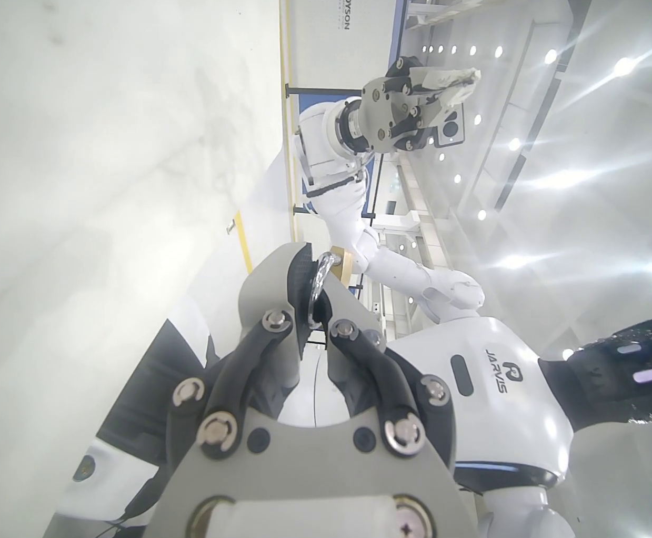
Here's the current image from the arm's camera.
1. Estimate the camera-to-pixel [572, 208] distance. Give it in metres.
3.34 m from the camera.
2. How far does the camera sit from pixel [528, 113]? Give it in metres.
Close to 4.03 m.
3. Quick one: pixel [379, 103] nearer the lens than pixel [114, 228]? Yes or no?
No.
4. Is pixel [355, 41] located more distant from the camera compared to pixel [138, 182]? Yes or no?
Yes.
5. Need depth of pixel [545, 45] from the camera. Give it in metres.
Close to 3.62 m.
